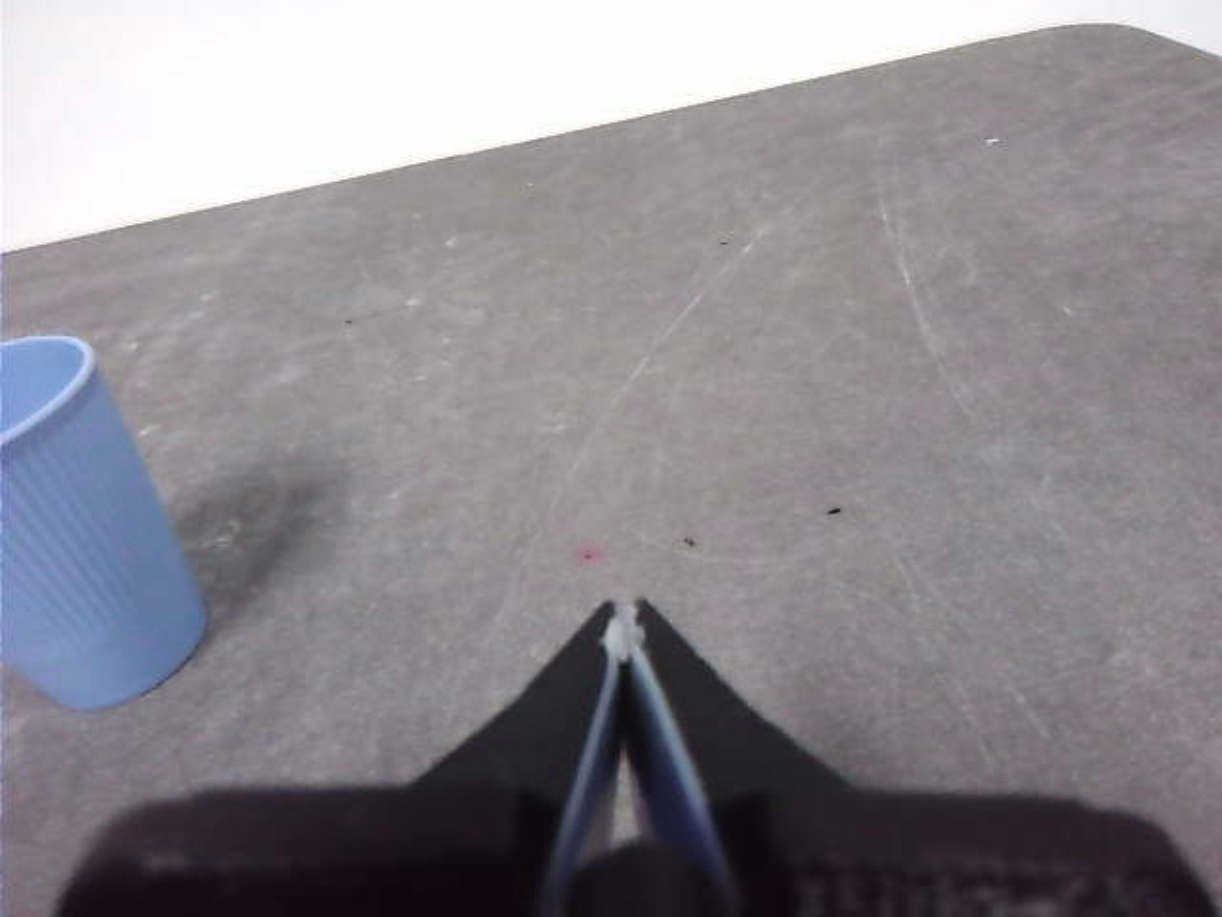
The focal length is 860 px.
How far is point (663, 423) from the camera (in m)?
0.36
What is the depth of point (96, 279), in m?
0.63
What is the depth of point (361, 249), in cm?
58.4
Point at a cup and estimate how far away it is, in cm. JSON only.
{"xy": [77, 526], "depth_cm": 25.4}
